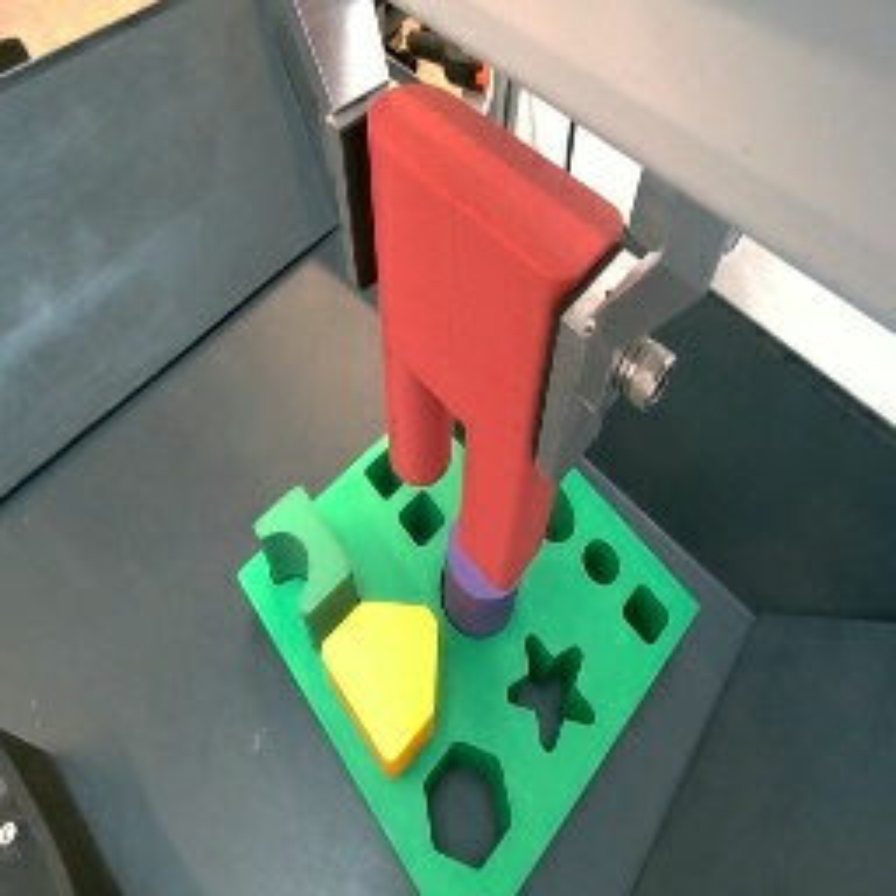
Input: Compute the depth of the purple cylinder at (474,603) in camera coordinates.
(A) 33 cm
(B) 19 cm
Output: A
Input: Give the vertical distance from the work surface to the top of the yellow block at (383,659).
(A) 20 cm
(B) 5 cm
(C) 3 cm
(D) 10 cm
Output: D
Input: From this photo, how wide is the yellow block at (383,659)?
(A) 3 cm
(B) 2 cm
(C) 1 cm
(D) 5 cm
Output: D
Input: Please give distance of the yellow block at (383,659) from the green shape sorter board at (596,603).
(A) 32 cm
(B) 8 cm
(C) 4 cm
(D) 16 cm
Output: D
